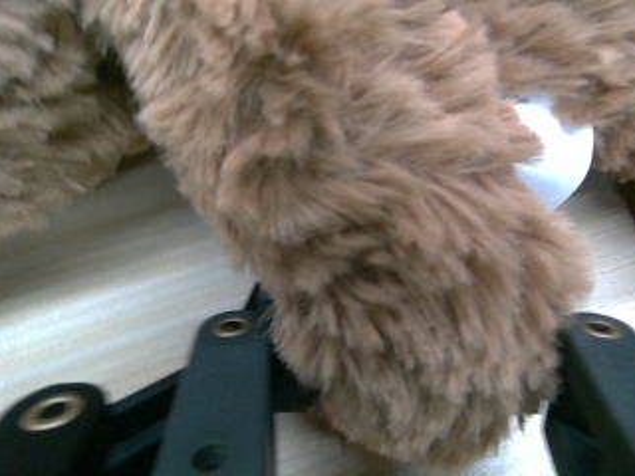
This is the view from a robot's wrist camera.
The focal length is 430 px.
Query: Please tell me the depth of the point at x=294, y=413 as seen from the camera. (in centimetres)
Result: approx. 8.4 cm
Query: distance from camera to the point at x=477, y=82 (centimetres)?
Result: approx. 7.1 cm
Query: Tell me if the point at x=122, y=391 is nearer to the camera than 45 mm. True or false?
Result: false
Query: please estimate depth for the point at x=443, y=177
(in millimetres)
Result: approx. 68 mm
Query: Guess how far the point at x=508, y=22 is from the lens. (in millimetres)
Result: approx. 78 mm
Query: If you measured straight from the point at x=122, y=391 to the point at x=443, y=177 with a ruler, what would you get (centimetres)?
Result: approx. 8.5 cm
